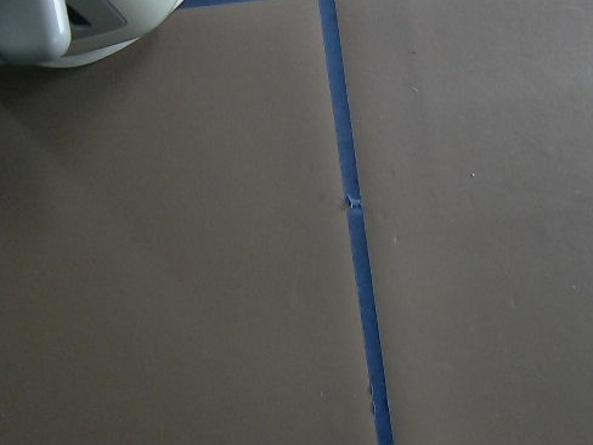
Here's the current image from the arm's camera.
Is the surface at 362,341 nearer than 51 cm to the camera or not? yes
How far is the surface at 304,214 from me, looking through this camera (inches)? 13.5
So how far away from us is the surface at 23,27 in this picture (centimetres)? 19.4
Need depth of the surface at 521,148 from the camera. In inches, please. 13.5
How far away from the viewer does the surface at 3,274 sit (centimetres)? 34.0
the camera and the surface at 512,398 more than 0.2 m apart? yes
